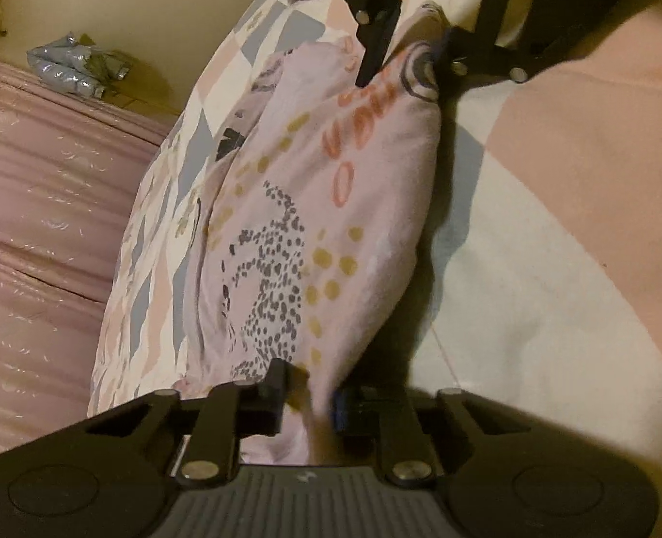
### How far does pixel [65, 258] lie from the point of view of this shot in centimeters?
~145.0 cm

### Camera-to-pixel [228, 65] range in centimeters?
~54.1 cm

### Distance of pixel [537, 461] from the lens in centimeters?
~5.6 cm

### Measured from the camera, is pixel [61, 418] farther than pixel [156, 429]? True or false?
True

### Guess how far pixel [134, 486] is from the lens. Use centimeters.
~4.7 cm

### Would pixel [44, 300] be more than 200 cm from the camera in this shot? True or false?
False

